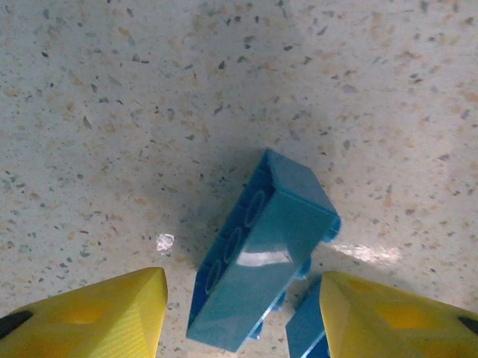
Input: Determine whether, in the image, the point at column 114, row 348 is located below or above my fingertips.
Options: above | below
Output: below
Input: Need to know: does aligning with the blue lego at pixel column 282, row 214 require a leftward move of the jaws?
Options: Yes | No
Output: No
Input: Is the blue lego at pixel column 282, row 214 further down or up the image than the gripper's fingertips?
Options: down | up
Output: up
